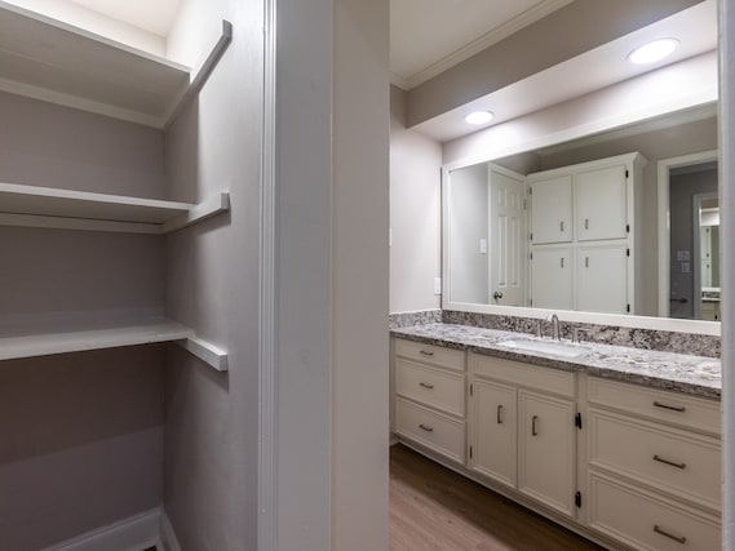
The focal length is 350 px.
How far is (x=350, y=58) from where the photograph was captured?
0.96m

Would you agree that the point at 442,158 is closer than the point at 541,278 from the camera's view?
No

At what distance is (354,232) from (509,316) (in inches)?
74.3

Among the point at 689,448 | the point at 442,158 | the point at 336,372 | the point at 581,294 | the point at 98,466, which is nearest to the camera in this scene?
the point at 336,372

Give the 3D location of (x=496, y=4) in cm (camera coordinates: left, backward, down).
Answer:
(-70, -189, -147)

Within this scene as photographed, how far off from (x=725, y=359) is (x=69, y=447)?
215 centimetres

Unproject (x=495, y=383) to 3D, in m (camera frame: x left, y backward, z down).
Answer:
(-0.73, -1.98, 0.61)

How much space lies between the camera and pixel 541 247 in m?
2.45

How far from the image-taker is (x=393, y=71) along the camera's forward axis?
2.55m

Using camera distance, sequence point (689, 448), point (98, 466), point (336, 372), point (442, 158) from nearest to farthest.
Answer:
point (336, 372) < point (689, 448) < point (98, 466) < point (442, 158)

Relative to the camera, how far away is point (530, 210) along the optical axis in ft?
8.22

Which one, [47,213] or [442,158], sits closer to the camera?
[47,213]

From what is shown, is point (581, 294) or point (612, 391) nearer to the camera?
point (612, 391)

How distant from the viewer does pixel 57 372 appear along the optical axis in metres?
1.56

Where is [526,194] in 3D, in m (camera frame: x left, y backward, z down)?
(-1.15, -2.51, -0.59)

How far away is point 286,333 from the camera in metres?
0.83

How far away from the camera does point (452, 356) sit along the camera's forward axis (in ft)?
7.21

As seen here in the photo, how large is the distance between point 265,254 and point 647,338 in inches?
81.1

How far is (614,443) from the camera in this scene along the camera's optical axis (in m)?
1.53

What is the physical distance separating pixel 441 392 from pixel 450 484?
0.54m

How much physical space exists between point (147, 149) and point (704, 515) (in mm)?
2823

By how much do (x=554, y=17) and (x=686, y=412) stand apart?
1979mm

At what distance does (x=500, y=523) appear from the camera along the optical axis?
5.94 ft
